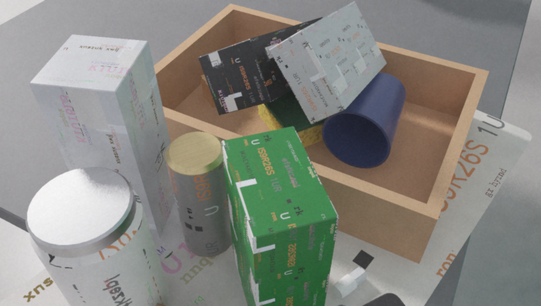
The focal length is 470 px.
Of the box at (279,219) and the can at (200,192), the one nearer the lens is the box.
The plug at (349,282) sits 444 millimetres from the camera.
When the point at (208,11) and the point at (524,250) are compared by distance to the camera, the closer is the point at (208,11).
Judging by eye, the point at (187,156) is 397 millimetres from the camera.
Between the point at (440,230) and the point at (39,117), the lens is nearest to the point at (440,230).
The distance between the lens and the point at (319,155) is 580 millimetres.
The box at (279,219) lies at a distance from the plug at (349,282) of about 171 millimetres.
